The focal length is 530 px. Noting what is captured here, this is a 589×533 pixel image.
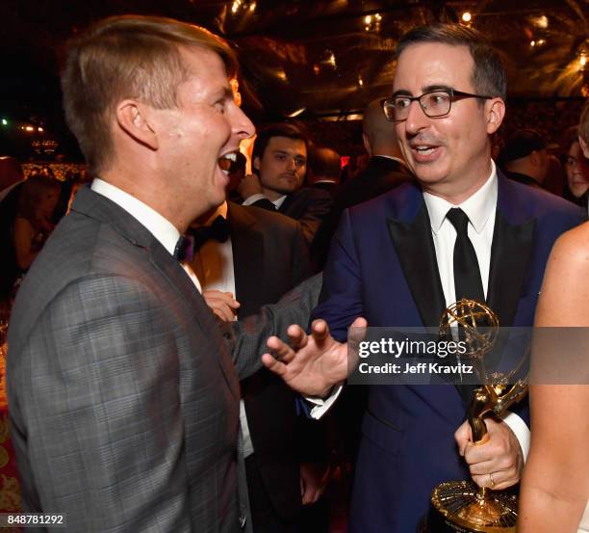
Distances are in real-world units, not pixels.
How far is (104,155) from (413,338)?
968 mm

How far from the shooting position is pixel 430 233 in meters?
1.62

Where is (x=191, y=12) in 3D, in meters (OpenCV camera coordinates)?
(-1.38, -3.39, 7.07)

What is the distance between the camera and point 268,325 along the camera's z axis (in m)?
1.90

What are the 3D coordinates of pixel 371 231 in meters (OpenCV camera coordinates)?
(0.24, -0.11, 1.67)

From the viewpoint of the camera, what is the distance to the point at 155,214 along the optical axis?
129 cm

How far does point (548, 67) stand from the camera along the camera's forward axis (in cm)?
910

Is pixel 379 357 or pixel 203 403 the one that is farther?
pixel 379 357

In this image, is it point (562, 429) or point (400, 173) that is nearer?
point (562, 429)

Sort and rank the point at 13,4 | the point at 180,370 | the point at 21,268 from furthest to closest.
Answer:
the point at 13,4 > the point at 21,268 > the point at 180,370

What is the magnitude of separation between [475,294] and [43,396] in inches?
43.6

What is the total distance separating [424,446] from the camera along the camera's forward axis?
1.49 metres

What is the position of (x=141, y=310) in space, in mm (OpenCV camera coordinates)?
(-294, 85, 1021)

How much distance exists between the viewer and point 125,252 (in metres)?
1.13

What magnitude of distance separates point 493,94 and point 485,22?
7.45 meters

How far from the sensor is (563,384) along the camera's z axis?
35.9 inches

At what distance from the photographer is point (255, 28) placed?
820cm

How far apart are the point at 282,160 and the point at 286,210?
349 mm

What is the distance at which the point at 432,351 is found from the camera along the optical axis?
1480 mm

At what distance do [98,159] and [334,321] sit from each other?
0.85 m

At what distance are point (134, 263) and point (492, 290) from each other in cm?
95

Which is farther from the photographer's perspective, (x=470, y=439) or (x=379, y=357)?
(x=379, y=357)

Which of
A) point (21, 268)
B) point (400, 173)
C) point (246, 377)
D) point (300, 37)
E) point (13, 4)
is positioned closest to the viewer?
point (246, 377)
